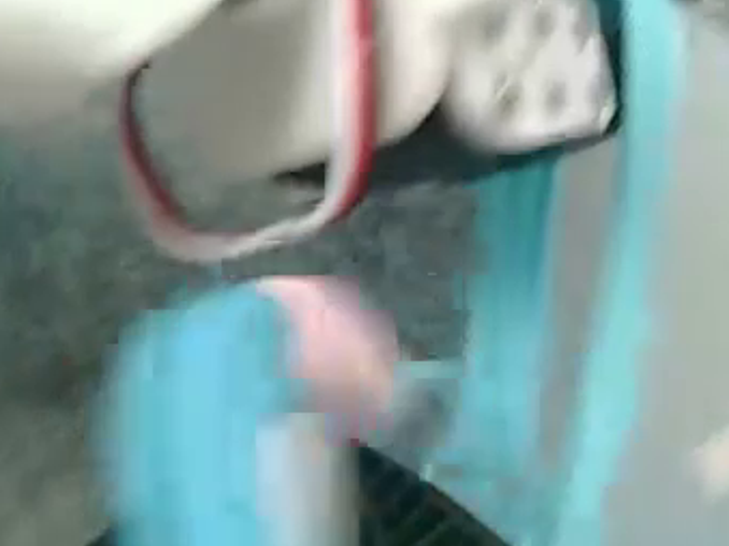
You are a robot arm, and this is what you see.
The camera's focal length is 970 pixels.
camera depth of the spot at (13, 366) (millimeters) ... 229
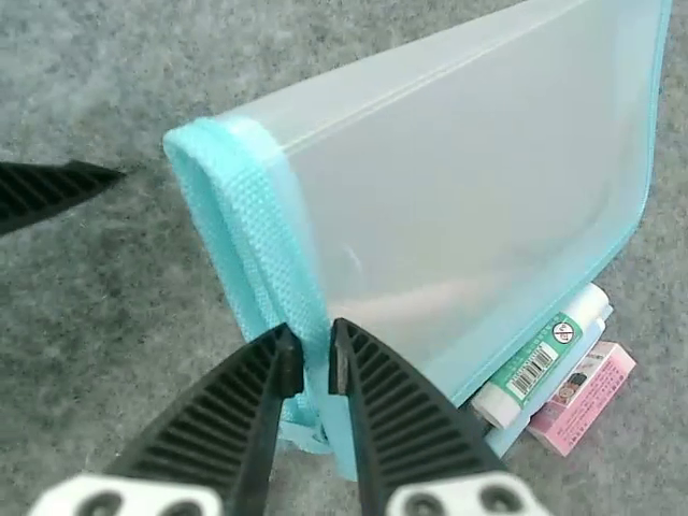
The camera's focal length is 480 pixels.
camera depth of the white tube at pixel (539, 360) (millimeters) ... 228
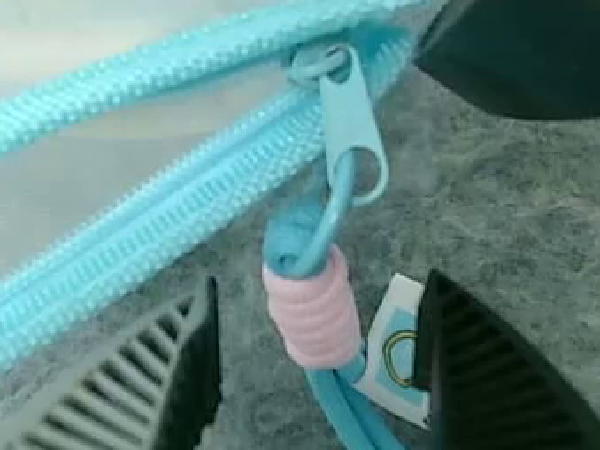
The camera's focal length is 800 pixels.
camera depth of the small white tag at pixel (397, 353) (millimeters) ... 199
